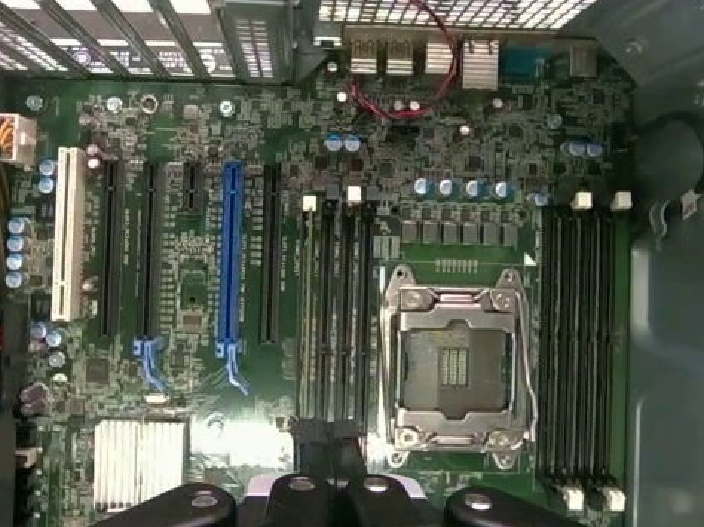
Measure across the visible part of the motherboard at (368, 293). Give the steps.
True size ≈ 31.4 cm
Edge pixels: (21, 298), (627, 290)
Size in the image = √((627 - 21)² + (298 - 290)²) = 606 px
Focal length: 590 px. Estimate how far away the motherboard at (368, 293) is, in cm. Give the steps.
Depth = focal length · true size / size in the image = 590 · 31.4 / 606 = 30.6 cm
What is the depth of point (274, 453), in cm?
29.9
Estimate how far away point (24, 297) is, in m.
0.30
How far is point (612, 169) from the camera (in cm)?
30.5
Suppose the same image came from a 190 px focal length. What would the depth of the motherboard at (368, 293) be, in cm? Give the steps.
Depth = focal length · true size / size in the image = 190 · 31.4 / 606 = 9.8 cm
